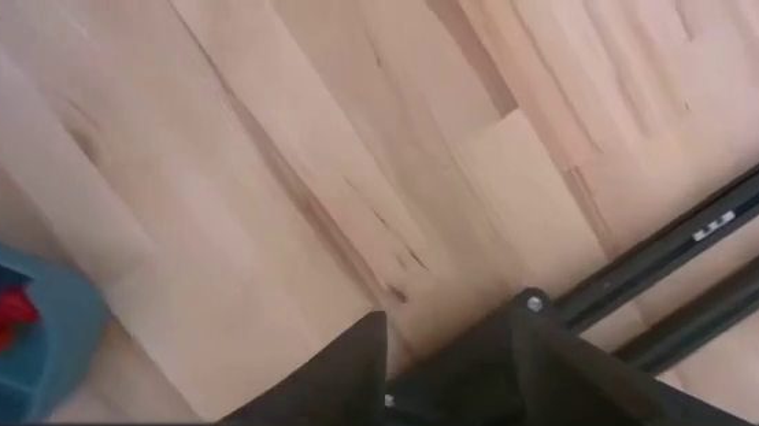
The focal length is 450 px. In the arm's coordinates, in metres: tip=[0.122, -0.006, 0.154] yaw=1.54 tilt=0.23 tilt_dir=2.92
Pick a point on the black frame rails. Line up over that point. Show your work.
Black frame rails: pixel (747, 289)
Going straight down, the gripper lands at: (419, 242)
Gap right in the image: about 0.207 m
Gap up in the image: about -0.030 m
Image right, in the arm's axes = (cos(yaw), sin(yaw)) = (cos(1.54), sin(1.54)) = (0.031, 1.000)
Image up, in the arm's axes = (-sin(yaw), cos(yaw)) = (-1.000, 0.031)
Move = gap right * image right + gap up * image up = 0.207 * (0.031, 1.000) + (-0.030) * (-1.000, 0.031) = (0.036, 0.206) m
New position = tip + move = (0.122, -0.006) + (0.036, 0.206) = (0.158, 0.200) m
Length of the move = sqrt(0.036^2 + 0.206^2) = 0.209 m
Lined up already (within 0.02 m)? 0.209 >= 0.02, so no
